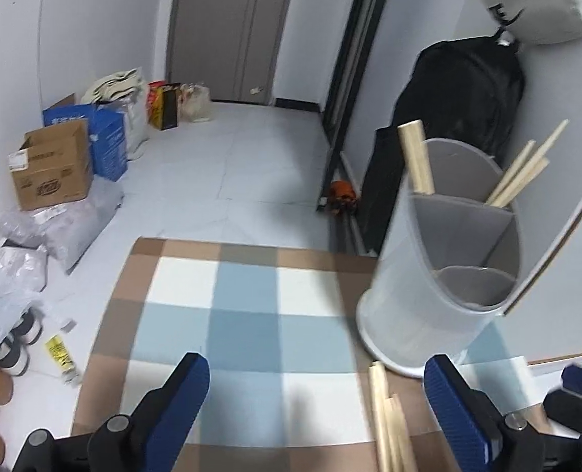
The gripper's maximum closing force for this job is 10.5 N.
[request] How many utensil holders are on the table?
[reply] Just one.
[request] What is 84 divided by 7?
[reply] 84 divided by 7 is 12.
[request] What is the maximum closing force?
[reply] The maximum closing force is 10.5 N.
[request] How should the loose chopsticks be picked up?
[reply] Grip gently across their middle.
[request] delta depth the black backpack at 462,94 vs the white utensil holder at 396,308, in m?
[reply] About 0.156 m
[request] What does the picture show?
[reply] A gripper reaches over a table with a checked blue, brown and white surface, where chopsticks lie near a grey divided holder, with bags and boxes on the floor beyond.
